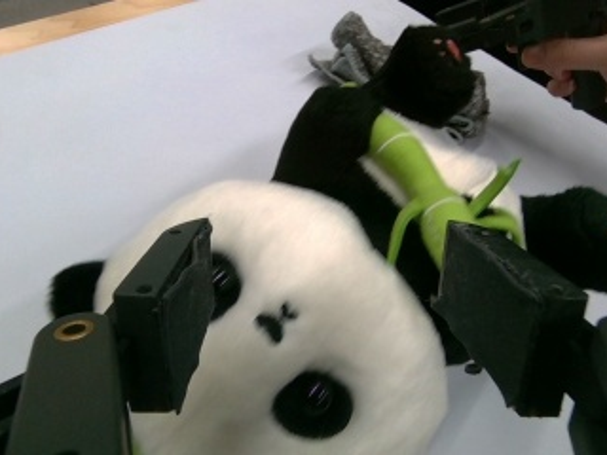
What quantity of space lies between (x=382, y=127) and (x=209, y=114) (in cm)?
19.0

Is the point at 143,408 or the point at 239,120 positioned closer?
the point at 143,408

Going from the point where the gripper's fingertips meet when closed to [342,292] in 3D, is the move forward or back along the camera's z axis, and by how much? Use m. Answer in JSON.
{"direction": "forward", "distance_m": 0.027}

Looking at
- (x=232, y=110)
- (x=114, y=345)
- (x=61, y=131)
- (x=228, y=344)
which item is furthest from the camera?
(x=232, y=110)

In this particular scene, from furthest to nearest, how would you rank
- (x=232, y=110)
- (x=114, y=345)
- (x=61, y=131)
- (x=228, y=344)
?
(x=232, y=110) > (x=61, y=131) > (x=228, y=344) > (x=114, y=345)

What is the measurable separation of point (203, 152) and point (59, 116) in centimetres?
10.6

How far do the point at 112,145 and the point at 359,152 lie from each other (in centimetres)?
19.3

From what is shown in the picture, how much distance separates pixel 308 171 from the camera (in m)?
0.183

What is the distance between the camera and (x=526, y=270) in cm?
7.8

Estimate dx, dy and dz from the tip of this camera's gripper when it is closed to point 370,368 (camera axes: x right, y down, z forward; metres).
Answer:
(0.016, 0.041, 0.027)

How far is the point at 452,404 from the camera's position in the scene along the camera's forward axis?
23.0 centimetres

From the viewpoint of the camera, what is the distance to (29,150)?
0.267 m

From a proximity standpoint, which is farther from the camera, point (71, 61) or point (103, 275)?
point (71, 61)

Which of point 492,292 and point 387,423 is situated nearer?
point 492,292

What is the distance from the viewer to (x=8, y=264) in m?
0.221

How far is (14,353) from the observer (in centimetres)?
19.7

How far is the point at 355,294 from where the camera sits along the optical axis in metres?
0.142

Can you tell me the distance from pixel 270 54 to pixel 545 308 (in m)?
0.378

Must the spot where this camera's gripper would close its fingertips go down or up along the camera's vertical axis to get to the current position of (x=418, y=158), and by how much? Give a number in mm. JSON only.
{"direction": "up", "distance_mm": 36}

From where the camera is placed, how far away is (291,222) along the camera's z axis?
0.149 m

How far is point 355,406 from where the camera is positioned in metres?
0.142

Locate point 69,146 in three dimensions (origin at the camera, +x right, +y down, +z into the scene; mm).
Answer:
(-161, -55, 276)

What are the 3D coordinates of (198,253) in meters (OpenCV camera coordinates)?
(-0.023, 0.006, 0.091)

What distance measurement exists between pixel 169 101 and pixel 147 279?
0.284 metres

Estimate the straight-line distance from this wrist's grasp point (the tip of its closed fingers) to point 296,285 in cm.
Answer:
2.9

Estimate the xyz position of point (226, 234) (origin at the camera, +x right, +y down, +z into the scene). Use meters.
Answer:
(-0.028, 0.002, 0.149)
